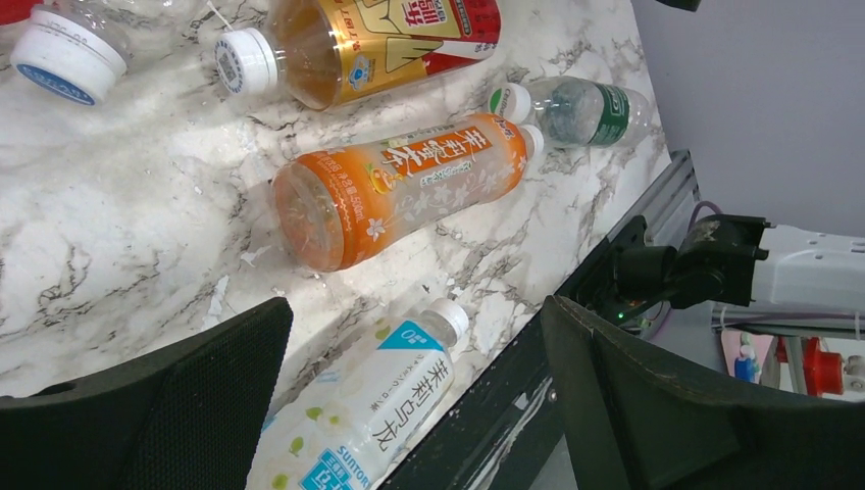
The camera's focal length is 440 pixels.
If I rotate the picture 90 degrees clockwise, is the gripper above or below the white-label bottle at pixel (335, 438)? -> below
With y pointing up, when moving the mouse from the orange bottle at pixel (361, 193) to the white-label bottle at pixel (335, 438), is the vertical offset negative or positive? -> negative
